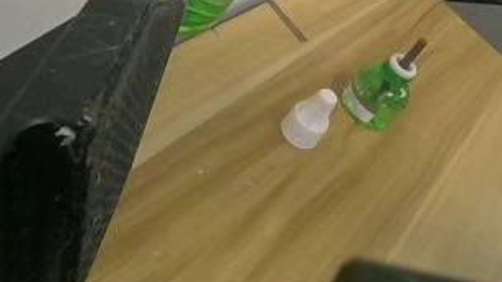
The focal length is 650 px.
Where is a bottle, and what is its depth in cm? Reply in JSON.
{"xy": [374, 99], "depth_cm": 44.9}
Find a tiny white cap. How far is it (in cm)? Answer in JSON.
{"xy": [304, 124], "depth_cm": 40.1}
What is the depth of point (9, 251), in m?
0.065
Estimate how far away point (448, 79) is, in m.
0.527
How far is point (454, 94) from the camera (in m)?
0.516
